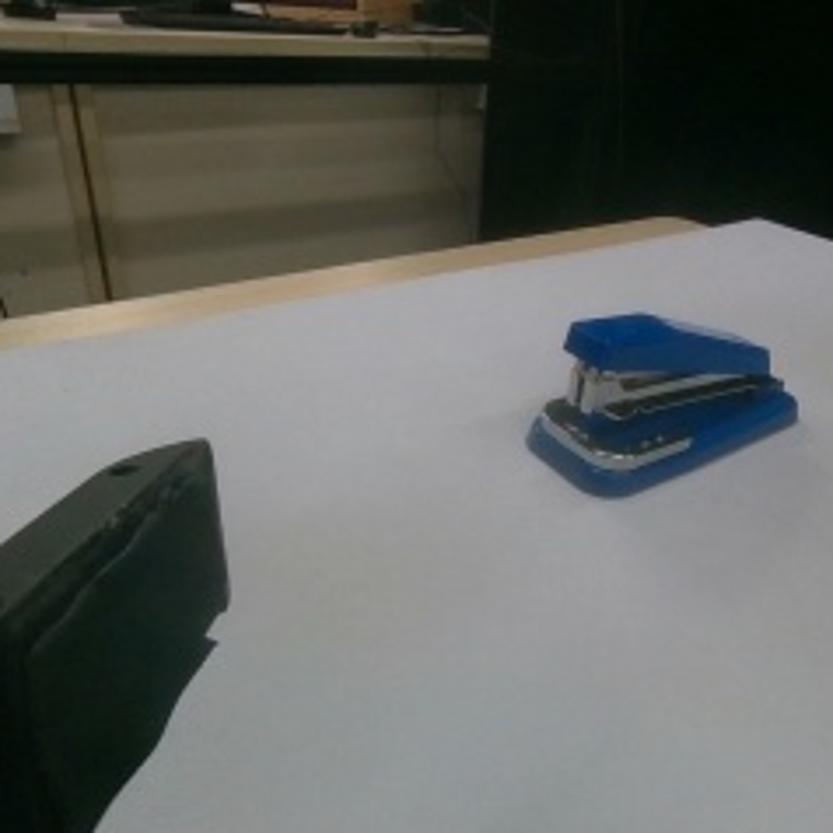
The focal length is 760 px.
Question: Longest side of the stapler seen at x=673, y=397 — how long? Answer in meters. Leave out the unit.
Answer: 0.112

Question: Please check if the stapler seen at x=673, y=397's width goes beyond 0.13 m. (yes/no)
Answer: No.

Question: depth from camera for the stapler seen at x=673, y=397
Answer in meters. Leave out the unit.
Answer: 0.325

